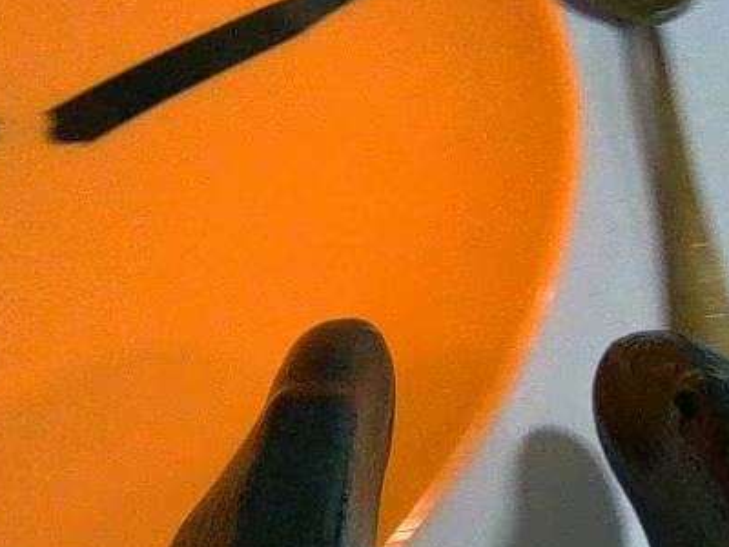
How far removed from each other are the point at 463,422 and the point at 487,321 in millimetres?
17

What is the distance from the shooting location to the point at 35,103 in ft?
0.613

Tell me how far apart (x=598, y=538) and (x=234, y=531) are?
0.209 ft

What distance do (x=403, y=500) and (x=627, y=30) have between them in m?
0.124

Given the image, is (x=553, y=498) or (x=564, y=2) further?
(x=564, y=2)

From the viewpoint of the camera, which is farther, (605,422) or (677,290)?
(677,290)

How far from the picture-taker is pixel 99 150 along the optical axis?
17.6cm

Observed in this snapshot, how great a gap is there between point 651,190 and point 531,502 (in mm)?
69

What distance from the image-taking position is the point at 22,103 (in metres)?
0.187

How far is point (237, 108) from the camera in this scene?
0.174 metres

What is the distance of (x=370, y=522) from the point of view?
75mm

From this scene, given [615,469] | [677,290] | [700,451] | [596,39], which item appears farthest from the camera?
[596,39]

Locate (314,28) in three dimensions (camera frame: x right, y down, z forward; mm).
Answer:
(-12, -59, 182)

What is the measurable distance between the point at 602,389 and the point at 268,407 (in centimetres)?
4.6

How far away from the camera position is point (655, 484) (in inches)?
3.23

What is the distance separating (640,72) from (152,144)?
4.36 inches

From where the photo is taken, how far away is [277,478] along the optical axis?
64 mm

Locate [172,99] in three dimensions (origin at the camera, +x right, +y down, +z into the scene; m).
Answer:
(-0.045, -0.041, 0.180)

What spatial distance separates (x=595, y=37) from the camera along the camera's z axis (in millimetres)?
169

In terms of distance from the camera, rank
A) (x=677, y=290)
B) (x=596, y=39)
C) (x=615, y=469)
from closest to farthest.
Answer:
(x=615, y=469)
(x=677, y=290)
(x=596, y=39)

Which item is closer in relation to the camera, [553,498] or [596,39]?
[553,498]

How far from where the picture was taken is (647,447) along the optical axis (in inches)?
3.26

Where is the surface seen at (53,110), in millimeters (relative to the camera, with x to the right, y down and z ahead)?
(-73, -39, 184)
